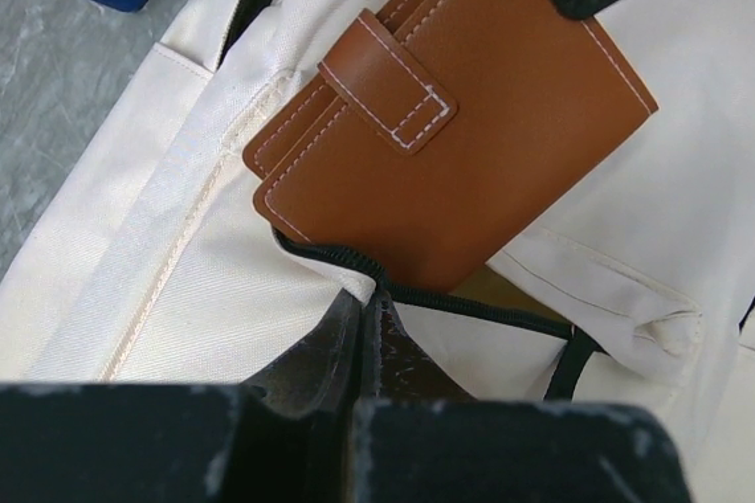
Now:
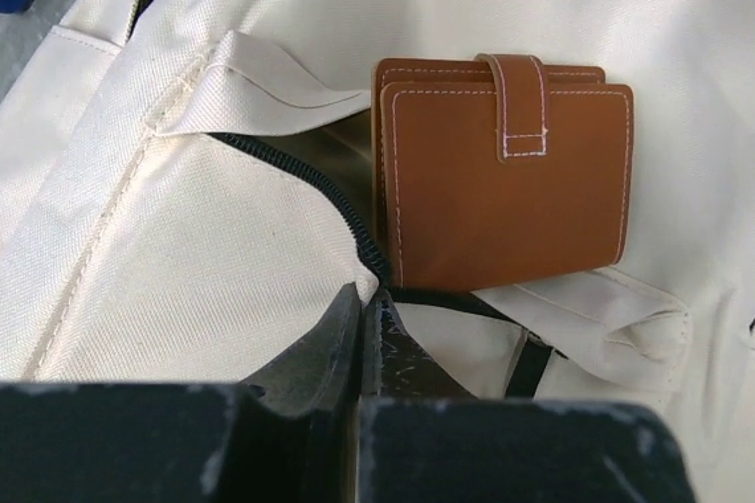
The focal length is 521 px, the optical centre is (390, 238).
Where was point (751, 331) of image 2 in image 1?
[741, 329]
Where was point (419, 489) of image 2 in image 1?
on the gripper
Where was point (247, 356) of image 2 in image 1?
hidden
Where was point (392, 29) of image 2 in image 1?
hidden
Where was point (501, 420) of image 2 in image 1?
on the gripper
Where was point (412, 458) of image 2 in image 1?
on the gripper
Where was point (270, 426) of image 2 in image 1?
on the gripper
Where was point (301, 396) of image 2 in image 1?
on the gripper
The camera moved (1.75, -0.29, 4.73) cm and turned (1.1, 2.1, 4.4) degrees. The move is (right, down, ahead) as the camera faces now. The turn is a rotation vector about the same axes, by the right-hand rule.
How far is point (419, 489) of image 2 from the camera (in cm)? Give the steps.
Same point in image 1: it moves with the camera, so can't triangulate
Depth by eye ≈ 3.0 cm
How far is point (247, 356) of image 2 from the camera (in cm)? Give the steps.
Same point in image 1: hidden, so can't triangulate
Depth by eye ≈ 16.8 cm
